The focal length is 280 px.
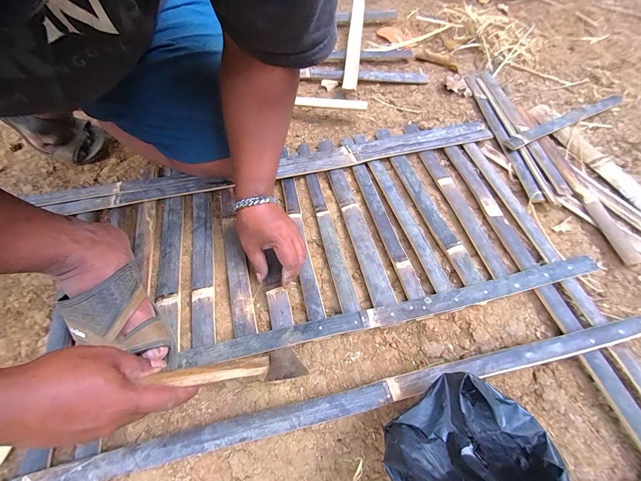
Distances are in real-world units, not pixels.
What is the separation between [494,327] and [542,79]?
0.716 m

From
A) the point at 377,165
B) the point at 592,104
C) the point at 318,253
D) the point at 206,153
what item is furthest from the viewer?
the point at 592,104

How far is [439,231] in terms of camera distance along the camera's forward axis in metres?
0.472

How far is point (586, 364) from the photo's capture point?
370mm

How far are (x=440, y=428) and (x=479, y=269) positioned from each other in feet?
0.829

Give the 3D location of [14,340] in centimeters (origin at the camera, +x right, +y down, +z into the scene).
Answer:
(-44.2, 14.5, 39.8)

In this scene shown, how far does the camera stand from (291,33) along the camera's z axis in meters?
0.263

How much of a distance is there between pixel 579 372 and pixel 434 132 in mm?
477

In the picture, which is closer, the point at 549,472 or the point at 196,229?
the point at 549,472

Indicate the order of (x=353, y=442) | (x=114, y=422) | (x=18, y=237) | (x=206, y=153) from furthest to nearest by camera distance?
(x=206, y=153)
(x=353, y=442)
(x=18, y=237)
(x=114, y=422)

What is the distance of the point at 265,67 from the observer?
1.018ft

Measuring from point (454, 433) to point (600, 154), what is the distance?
636mm

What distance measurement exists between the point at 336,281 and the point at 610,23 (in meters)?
1.319

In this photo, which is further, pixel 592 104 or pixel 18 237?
pixel 592 104

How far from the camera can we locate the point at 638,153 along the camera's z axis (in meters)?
0.581

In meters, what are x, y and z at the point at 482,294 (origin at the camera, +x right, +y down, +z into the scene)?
(0.238, 0.079, 0.406)

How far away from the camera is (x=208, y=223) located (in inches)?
19.37

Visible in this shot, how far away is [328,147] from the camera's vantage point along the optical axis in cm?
58.4

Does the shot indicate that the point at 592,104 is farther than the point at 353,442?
Yes

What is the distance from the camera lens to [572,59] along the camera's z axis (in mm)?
784

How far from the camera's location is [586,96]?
681 mm

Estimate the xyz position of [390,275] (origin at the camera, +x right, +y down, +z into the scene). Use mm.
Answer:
(114, 56, 449)

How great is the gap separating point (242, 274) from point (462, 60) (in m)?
0.836
